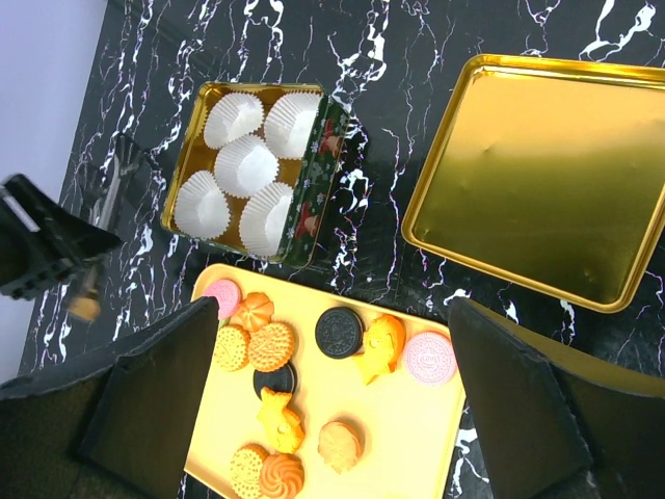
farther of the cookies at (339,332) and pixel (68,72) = Pixel (68,72)
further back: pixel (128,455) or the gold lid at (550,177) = The gold lid at (550,177)
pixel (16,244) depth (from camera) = 35.4 centimetres
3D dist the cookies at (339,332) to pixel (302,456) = 12.3 centimetres
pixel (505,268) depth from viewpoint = 31.9 centimetres
